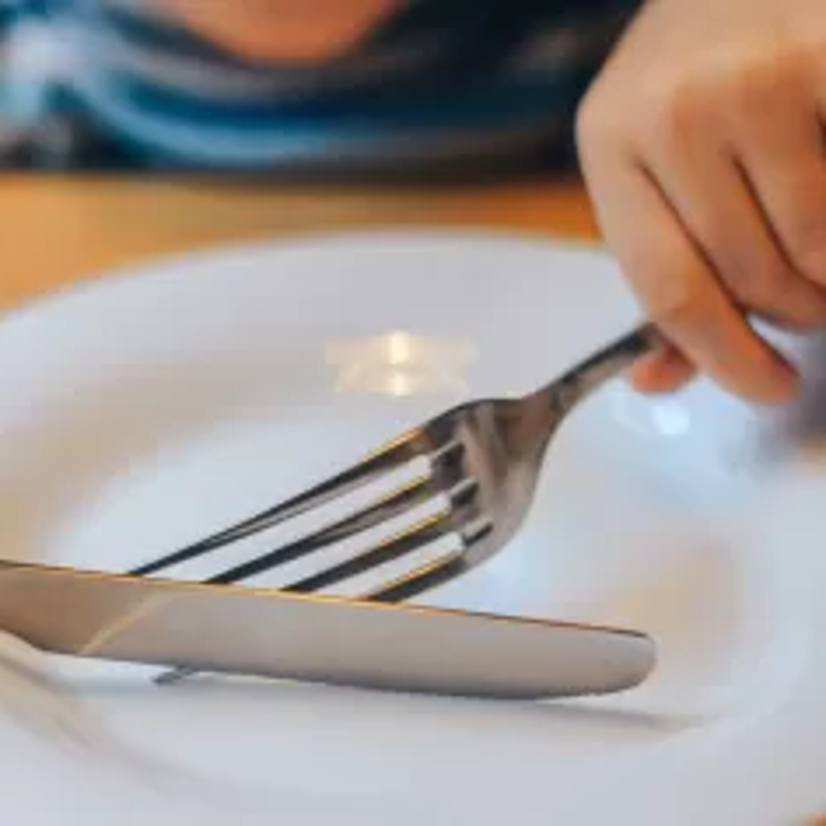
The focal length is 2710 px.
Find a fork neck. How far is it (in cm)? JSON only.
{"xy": [603, 365], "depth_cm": 53.1}
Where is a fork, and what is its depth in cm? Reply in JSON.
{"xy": [453, 474], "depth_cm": 51.5}
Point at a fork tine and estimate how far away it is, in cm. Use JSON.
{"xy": [390, 554], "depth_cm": 50.1}
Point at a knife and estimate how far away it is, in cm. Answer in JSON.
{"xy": [211, 621], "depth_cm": 47.1}
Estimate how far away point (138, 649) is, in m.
0.48
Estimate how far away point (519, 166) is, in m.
0.70
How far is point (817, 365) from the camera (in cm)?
54.4
